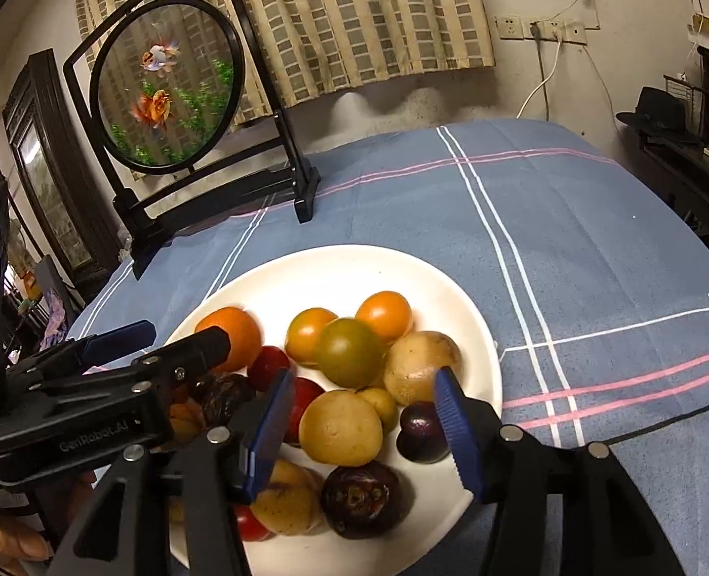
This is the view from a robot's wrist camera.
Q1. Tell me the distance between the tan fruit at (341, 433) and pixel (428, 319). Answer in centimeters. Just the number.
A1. 10.0

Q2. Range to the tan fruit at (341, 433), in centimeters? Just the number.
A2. 12.2

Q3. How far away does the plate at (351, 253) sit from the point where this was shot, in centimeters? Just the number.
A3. 25.0

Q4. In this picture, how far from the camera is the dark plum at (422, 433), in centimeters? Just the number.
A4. 12.8

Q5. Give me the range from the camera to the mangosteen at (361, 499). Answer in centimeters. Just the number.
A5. 11.4

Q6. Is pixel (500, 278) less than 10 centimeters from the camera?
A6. No

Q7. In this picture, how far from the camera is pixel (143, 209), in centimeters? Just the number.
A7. 49.4

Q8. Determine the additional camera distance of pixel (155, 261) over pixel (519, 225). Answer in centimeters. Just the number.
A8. 22.4

